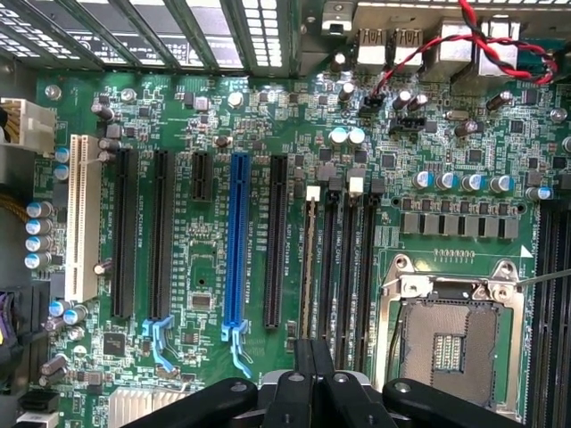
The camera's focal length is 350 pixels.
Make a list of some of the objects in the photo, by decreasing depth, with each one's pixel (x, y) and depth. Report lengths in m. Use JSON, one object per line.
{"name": "green motherboard", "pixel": [261, 216], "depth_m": 0.191}
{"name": "silver capacitor", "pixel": [57, 362], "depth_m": 0.190}
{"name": "black PCIe slot", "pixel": [125, 214], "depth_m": 0.187}
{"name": "black PCIe slot", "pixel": [351, 212], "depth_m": 0.186}
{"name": "black PCIe slot", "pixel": [160, 260], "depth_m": 0.185}
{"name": "black RAM slot", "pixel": [277, 228], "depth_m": 0.185}
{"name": "silver capacitor", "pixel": [36, 209], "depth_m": 0.185}
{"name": "black RAM slot", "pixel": [202, 161], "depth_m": 0.182}
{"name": "silver capacitor", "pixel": [102, 111], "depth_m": 0.182}
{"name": "blue PCIe slot", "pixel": [234, 325], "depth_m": 0.181}
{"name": "silver capacitor", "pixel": [444, 181], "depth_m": 0.179}
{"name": "silver capacitor", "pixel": [472, 182], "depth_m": 0.179}
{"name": "silver capacitor", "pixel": [500, 184], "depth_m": 0.179}
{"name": "white PCI slot", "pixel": [85, 180], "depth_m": 0.177}
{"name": "silver capacitor", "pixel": [347, 90], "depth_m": 0.177}
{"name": "black RAM slot", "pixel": [371, 202], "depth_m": 0.176}
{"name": "silver capacitor", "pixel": [467, 127], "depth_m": 0.176}
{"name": "black PCIe slot", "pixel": [332, 198], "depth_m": 0.175}
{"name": "silver capacitor", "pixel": [404, 97], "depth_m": 0.175}
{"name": "silver capacitor", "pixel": [420, 101], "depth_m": 0.175}

